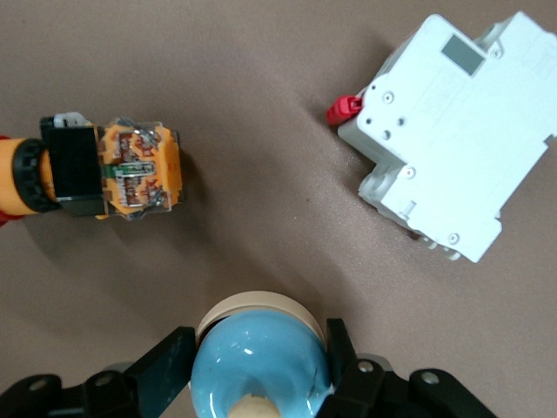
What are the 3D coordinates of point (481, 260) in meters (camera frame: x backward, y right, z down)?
(-0.157, 0.094, 0.024)

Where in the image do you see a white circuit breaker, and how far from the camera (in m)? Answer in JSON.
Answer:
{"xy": [452, 139], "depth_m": 0.114}

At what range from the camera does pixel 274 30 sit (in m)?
0.14

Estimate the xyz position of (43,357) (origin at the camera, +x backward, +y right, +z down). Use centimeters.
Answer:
(-15.8, -11.2, 7.0)

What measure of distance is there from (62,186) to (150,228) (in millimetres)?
41

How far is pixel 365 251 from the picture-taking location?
15.5cm

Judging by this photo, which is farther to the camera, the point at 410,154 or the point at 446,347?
the point at 446,347

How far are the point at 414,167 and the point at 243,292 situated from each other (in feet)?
0.30

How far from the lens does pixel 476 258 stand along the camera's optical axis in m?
0.12

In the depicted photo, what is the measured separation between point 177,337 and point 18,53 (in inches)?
5.33

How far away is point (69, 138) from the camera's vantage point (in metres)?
0.12

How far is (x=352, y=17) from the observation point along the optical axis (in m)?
0.14

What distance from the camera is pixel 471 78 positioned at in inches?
4.41

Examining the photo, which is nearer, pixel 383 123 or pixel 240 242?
pixel 383 123

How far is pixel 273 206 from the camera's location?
5.94 inches

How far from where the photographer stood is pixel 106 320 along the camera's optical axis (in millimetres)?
156

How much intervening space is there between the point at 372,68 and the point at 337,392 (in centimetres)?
12.5

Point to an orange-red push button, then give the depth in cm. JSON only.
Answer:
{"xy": [345, 110], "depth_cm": 11.5}

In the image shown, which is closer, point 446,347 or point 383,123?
point 383,123
